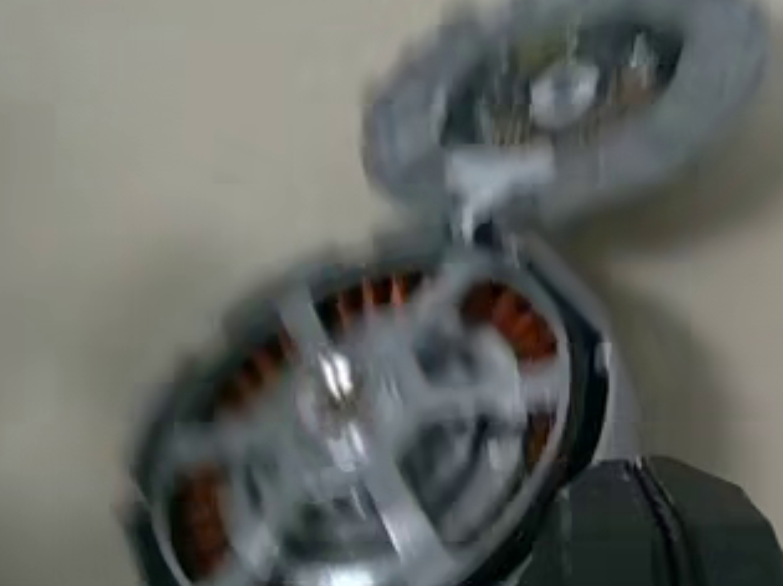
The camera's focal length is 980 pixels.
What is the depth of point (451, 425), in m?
0.176
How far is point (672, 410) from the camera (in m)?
0.192
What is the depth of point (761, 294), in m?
0.201
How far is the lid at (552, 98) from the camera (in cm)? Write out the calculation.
Physical size ≈ 9.2 cm
Opposite edges: (371, 175), (761, 11)
Size in the image = sqrt((761 - 371)^2 + (175 - 11)^2) = 423 px
Distance from the camera = focal length * physical size / size in the image = 980 * 9.2 / 423 = 21.3 cm
